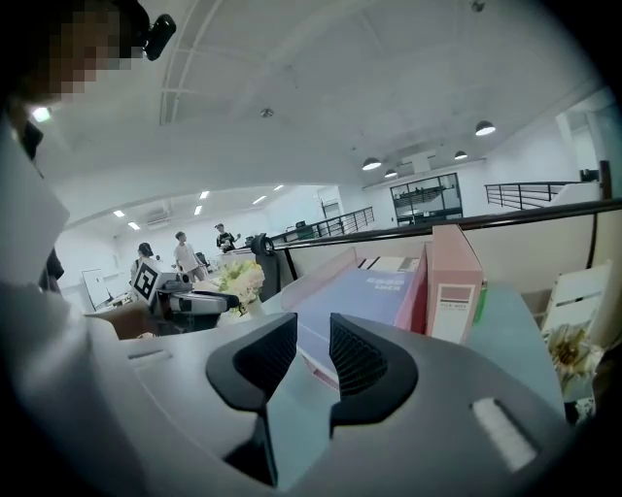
The spot at pixel [307, 369] appears at a camera distance of 35.2 cm.
Of the spot at pixel [243, 161] and the spot at pixel [410, 269], the camera is farther from the spot at pixel [243, 161].
The spot at pixel [243, 161] and the spot at pixel [410, 269] sit about 321.8 cm from each other.
Along the camera's viewing axis, the spot at pixel [392, 311] is 20.3 cm out.
The distance from the camera to the spot at pixel [370, 118] is 288.6 cm.
The real-world distance between the spot at pixel [264, 248] and the spot at pixel [254, 328] is approximately 98.6 cm.
The spot at pixel [254, 328] appears at a camera distance of 7.1 cm.
The camera is separated from the spot at pixel [264, 248] by 100.8 cm.
